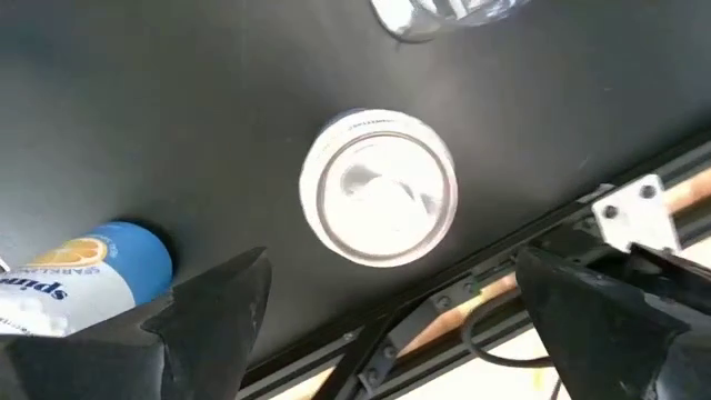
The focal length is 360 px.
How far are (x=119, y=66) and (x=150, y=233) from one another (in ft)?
0.364

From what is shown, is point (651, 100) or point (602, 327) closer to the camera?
point (602, 327)

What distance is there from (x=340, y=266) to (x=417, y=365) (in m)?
0.101

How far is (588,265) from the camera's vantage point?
0.710 ft

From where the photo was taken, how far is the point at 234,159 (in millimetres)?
245

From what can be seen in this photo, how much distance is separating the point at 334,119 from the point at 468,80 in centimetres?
9.5

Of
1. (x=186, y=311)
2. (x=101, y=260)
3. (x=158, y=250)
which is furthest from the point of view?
(x=158, y=250)

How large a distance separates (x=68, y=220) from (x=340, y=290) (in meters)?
0.199

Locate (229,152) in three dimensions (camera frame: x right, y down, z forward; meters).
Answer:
(-0.089, -0.033, 0.244)

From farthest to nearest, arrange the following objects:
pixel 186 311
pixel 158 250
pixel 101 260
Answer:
1. pixel 158 250
2. pixel 101 260
3. pixel 186 311

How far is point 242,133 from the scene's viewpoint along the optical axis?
0.241 m

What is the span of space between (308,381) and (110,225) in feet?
0.606

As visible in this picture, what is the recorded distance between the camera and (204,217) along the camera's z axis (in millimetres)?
254

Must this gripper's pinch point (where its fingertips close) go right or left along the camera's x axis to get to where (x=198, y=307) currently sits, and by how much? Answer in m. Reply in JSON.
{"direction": "left", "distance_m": 0.041}

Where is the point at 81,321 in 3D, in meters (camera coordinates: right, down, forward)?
(-0.131, 0.057, 0.166)

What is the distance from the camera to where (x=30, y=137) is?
0.232 m

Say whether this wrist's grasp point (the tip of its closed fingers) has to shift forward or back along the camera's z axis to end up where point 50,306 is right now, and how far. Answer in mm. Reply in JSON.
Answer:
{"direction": "forward", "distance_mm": 50}

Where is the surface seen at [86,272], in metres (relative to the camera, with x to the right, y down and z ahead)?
(-0.144, 0.037, 0.186)

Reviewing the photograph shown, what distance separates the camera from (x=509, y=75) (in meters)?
0.245

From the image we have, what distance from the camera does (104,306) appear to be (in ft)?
0.599

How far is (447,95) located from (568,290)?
0.189m

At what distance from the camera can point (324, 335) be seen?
27.9 cm

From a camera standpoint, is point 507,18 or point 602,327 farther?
point 507,18

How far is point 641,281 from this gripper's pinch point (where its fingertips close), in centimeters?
12.7

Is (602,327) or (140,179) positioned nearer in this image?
(602,327)

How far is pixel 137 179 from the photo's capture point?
0.244m

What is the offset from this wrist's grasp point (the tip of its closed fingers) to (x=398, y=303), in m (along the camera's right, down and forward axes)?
(0.018, 0.058, 0.159)
